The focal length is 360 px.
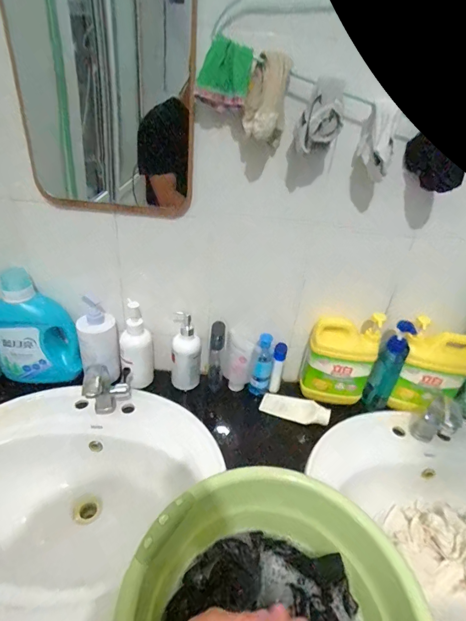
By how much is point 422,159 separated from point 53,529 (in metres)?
0.966

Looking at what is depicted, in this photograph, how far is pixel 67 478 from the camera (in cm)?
73.0

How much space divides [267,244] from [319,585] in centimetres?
58.4

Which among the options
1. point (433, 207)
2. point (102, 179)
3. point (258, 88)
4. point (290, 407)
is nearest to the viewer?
point (258, 88)

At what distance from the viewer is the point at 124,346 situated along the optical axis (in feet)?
2.634

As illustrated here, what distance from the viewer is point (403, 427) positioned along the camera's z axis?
0.813 m

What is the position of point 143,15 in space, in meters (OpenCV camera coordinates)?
(-0.431, -1.417, 1.727)

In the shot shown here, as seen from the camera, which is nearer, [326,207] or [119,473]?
[326,207]

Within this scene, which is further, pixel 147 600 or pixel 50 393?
pixel 50 393

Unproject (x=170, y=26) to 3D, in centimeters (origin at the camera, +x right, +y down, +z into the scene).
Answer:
(-34.7, -158.4, 200.5)

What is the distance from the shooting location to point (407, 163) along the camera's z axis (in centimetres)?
62.1

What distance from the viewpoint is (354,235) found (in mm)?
709

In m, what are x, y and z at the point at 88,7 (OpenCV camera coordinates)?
(-0.501, -1.054, 1.248)

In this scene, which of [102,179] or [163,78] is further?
[163,78]

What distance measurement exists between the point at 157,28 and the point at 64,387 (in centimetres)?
194.1

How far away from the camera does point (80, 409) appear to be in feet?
2.597

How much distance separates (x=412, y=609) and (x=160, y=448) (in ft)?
1.667

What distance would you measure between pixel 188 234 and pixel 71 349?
0.384m

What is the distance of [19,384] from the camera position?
0.852 m

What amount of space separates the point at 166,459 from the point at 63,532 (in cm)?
23.3

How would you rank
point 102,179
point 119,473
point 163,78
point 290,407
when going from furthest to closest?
point 163,78, point 102,179, point 290,407, point 119,473

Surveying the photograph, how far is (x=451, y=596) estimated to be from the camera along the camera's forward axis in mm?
644

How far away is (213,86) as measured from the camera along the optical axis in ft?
1.776
